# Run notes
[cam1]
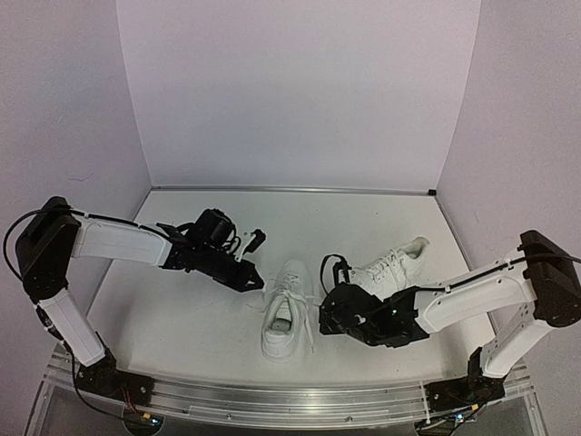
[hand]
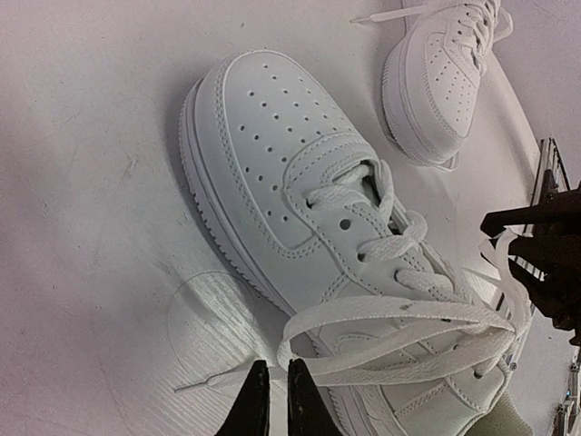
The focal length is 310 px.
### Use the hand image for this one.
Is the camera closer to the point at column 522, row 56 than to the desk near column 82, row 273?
no

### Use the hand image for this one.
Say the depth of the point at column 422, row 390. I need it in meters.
0.099

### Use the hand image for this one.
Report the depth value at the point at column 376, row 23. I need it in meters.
0.263

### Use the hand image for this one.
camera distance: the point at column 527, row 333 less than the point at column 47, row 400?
no

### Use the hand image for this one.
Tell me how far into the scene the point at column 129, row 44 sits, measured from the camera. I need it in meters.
0.155

